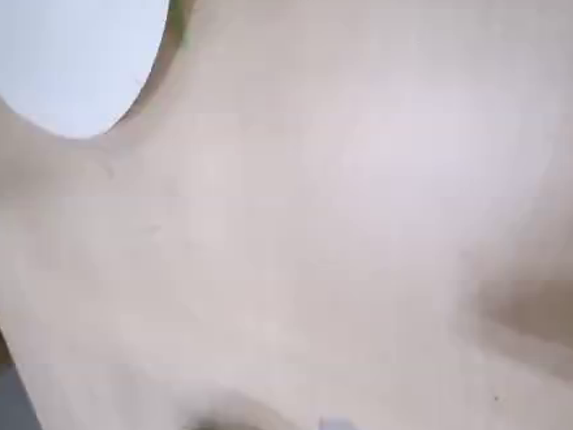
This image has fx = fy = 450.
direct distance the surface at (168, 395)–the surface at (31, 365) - 7.3 inches
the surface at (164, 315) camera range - 6.6 inches
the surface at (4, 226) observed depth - 9.7 inches
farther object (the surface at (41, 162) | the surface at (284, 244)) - The surface at (41, 162)
